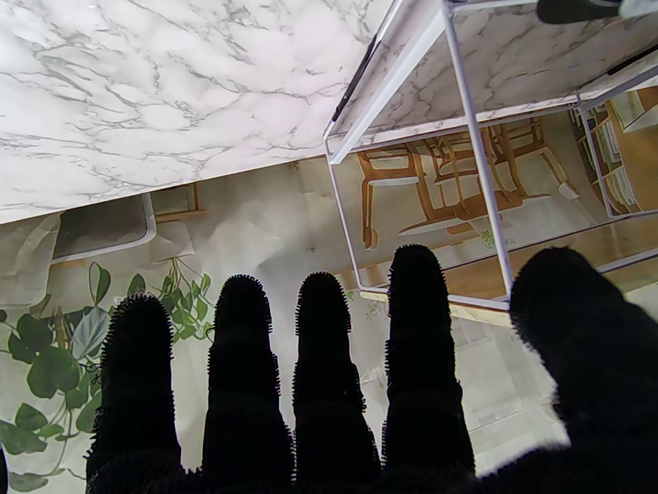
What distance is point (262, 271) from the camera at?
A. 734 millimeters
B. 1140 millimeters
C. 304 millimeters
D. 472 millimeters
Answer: A
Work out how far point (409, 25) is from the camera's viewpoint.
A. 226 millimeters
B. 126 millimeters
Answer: A
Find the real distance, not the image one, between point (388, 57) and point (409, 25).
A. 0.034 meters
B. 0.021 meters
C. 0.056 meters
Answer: A
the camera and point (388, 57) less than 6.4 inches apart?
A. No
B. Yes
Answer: A
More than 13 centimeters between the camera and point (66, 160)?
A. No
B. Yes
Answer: B
